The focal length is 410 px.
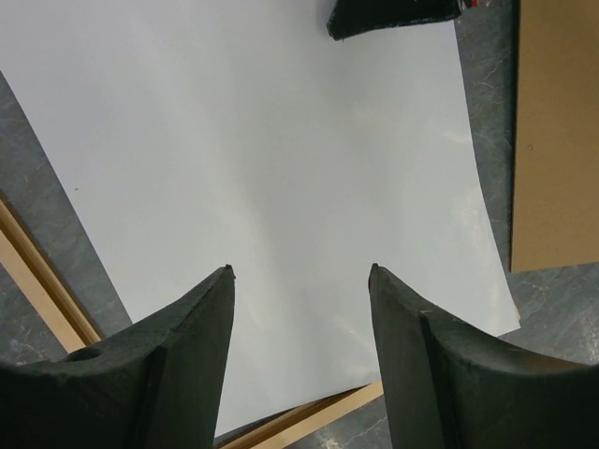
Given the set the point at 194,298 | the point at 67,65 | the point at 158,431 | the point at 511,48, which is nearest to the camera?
the point at 158,431

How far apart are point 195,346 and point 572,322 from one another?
39.7cm

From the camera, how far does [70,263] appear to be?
321 millimetres

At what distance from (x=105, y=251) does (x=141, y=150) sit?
0.085 m

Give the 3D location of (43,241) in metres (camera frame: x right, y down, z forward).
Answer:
(-0.198, 0.013, 0.316)

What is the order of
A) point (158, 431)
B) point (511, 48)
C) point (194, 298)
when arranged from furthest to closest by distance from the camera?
point (511, 48) > point (194, 298) > point (158, 431)

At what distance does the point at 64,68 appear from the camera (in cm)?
29.4

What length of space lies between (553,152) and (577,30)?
0.095 meters

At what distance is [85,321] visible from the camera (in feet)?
1.072

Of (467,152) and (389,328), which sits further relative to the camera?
(467,152)

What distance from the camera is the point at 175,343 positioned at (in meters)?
0.083

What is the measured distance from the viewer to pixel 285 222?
329mm

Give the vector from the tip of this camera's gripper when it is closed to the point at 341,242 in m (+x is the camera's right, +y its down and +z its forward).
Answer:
(0.033, -0.004, 0.187)

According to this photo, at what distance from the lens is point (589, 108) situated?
1.071 feet

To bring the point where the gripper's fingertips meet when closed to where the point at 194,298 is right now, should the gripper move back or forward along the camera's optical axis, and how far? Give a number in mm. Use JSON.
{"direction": "back", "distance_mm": 39}

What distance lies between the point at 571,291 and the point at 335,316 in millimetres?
220

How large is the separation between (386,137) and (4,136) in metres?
0.287

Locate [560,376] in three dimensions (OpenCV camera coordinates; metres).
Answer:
(0.027, 0.016, 0.041)

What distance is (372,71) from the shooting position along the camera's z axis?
31.2cm

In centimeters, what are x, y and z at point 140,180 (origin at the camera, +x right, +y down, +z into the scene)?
(-12.2, -3.4, 31.3)

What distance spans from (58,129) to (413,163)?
0.273m

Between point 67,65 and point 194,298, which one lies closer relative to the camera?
point 194,298

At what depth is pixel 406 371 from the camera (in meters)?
0.097

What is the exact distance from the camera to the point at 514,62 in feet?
1.052

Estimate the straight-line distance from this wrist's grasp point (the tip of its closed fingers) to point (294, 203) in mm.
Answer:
181

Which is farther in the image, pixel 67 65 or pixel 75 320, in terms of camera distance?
pixel 75 320

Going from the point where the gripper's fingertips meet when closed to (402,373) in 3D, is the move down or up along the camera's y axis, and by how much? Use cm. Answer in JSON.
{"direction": "down", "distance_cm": 1.9}
